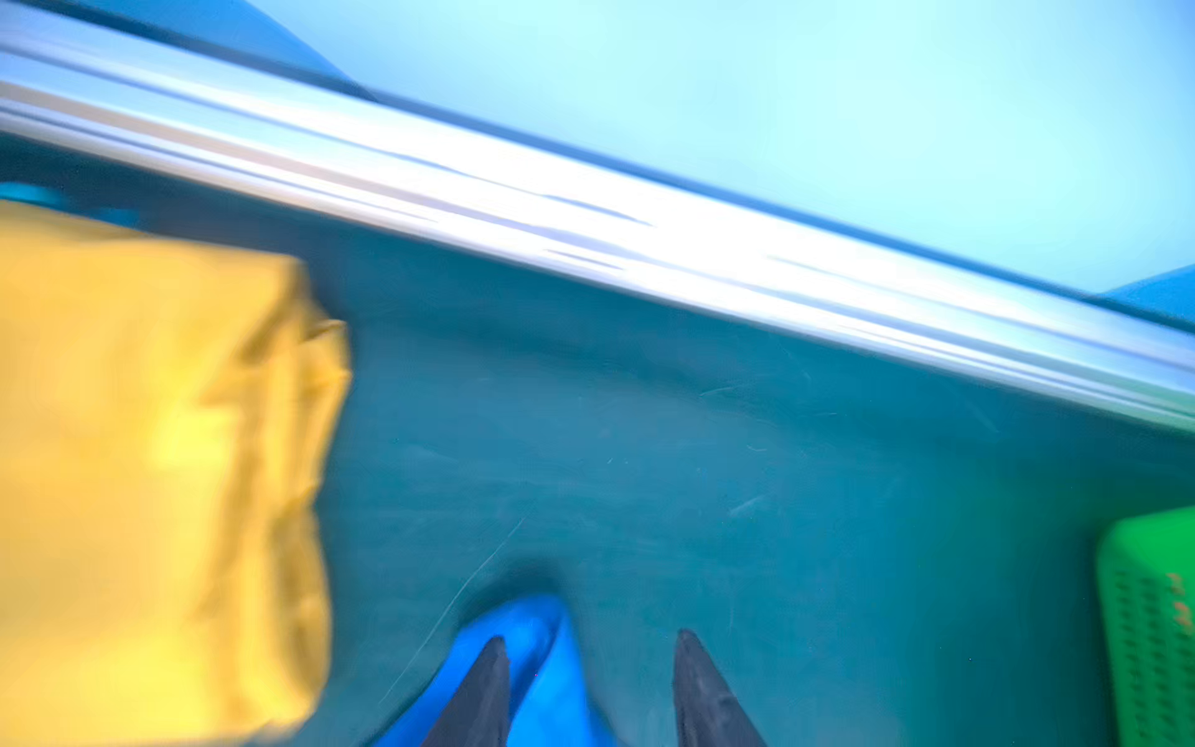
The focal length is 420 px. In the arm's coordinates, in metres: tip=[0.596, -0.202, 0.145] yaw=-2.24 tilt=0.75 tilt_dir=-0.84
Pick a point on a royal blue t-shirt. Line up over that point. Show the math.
Royal blue t-shirt: pixel (538, 621)
Going straight down, the gripper lands at: (549, 557)
Gap right in the picture ≈ -0.005 m
Gap up in the picture ≈ -0.027 m
Picture right, in the arm's axes = (cos(yaw), sin(yaw)) = (cos(-2.24), sin(-2.24)) = (-0.620, -0.784)
Picture up, in the arm's axes = (-sin(yaw), cos(yaw)) = (0.784, -0.620)
Move = gap right · picture right + gap up · picture up = -0.005 · (-0.620, -0.784) + (-0.027) · (0.784, -0.620) = (-0.018, 0.021) m
New position = tip + move = (0.596, -0.202) + (-0.018, 0.021) = (0.578, -0.181) m
Distance to move = √((-0.018)² + 0.021²) = 0.028 m
Lined up before the move (within 0.02 m)? 0.028 ≥ 0.02, so no
